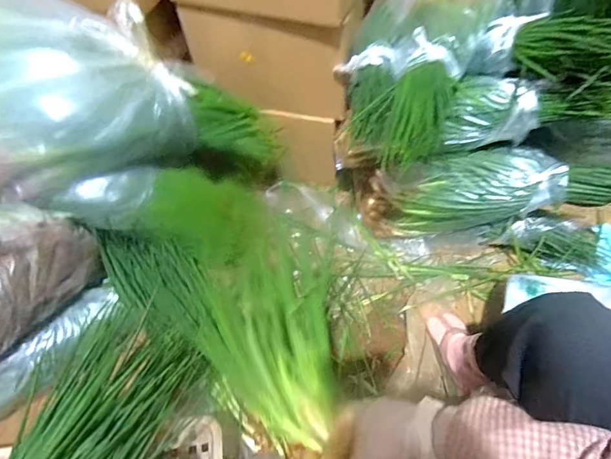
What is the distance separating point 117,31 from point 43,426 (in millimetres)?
632

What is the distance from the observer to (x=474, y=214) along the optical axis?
83.9 centimetres

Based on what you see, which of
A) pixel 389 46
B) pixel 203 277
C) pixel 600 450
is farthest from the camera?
pixel 203 277

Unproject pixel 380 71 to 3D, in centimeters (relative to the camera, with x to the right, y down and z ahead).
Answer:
(13.0, -27.1, 68.9)

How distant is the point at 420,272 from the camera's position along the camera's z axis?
0.927m

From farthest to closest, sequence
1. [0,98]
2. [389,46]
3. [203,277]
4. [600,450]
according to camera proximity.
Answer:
1. [203,277]
2. [389,46]
3. [0,98]
4. [600,450]

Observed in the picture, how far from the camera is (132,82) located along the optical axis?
28.57 inches

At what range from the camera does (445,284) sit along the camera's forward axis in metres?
0.883

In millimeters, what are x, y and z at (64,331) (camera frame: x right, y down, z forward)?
(-460, 196, 821)

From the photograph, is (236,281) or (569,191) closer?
(569,191)

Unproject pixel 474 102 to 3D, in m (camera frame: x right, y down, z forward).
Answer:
(0.323, -0.242, 0.744)

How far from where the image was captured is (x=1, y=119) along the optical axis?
674 millimetres

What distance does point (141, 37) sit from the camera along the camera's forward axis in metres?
0.726

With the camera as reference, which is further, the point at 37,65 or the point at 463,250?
the point at 463,250

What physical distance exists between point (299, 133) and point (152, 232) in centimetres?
42.3

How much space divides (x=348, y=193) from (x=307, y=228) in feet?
0.464

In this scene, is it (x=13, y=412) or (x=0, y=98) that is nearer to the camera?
(x=0, y=98)

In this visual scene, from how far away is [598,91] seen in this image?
2.053 ft

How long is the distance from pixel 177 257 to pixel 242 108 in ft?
1.107

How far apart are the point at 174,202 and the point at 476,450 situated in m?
0.735

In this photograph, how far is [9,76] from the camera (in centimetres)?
69.0

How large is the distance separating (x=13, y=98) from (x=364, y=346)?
0.755 meters

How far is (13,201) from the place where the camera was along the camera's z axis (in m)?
0.719
